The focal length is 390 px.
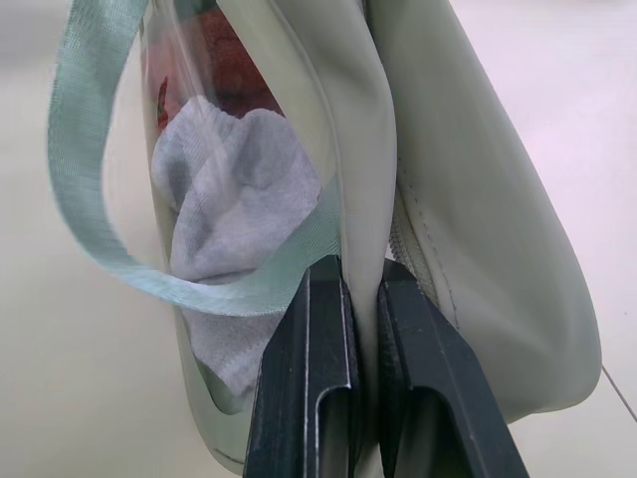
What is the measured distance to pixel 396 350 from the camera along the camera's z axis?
0.06 m

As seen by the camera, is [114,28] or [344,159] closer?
[344,159]

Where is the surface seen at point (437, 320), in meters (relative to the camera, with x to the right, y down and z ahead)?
(0.021, 0.014, 0.066)

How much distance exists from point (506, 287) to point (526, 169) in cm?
2.9

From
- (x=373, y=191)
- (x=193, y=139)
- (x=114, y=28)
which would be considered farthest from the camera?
(x=193, y=139)

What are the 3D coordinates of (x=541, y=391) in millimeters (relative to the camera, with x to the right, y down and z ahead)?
(48, 32, 82)

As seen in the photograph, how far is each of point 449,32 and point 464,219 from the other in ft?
0.15

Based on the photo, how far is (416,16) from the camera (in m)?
0.10

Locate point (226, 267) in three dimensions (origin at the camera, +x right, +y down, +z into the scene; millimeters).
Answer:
(-37, 12, 169)

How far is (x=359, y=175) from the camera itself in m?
0.08

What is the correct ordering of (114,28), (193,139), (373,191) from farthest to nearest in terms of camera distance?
(193,139) > (114,28) > (373,191)

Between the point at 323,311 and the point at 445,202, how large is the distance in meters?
0.05

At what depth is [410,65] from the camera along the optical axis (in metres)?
0.10

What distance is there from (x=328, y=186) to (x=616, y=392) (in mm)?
259

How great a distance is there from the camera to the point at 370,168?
0.08 meters

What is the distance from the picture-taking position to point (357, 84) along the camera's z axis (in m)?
0.09

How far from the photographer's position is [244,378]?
5.97 inches

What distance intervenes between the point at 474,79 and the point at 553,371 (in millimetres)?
69

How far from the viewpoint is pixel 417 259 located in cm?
9.6

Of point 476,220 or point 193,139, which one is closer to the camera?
point 476,220

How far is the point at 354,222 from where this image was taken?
8.0cm

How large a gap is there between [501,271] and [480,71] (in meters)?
0.05
